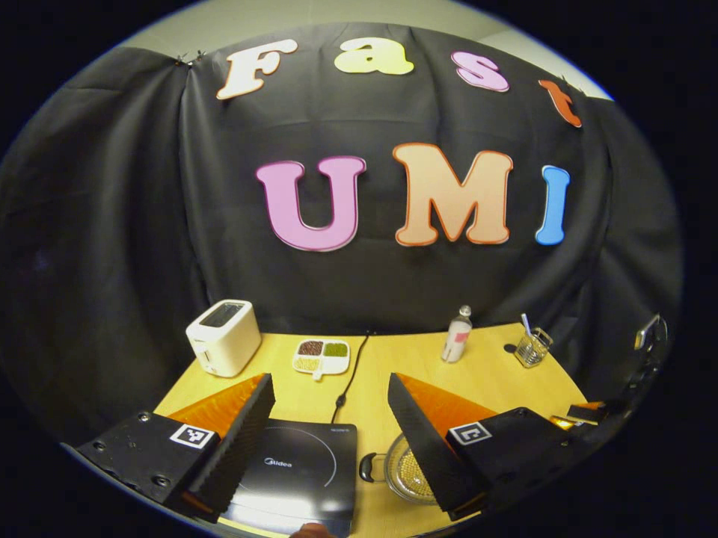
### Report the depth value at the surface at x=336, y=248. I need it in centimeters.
64.8 cm.

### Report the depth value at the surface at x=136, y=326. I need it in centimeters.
Its depth is about 38.3 cm.

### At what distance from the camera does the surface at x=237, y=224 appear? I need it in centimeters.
It's roughly 62.8 cm from the lens.

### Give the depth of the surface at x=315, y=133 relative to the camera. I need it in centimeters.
Depth: 54.4 cm.

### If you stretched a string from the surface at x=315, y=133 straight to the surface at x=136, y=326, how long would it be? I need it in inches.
About 29.4 in apart.

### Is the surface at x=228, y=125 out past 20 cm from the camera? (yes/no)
yes

